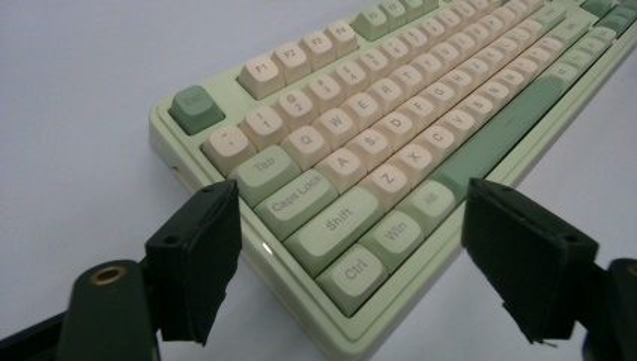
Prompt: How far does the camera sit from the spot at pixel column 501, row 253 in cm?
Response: Looks like 8.0 centimetres.

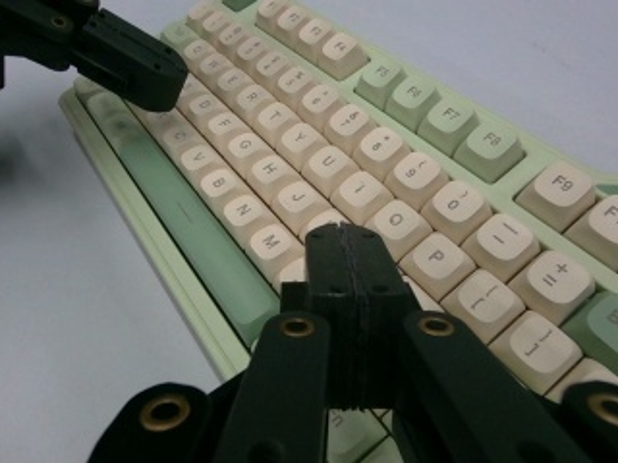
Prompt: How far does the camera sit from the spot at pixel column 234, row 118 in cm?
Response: Looks like 19.0 centimetres.

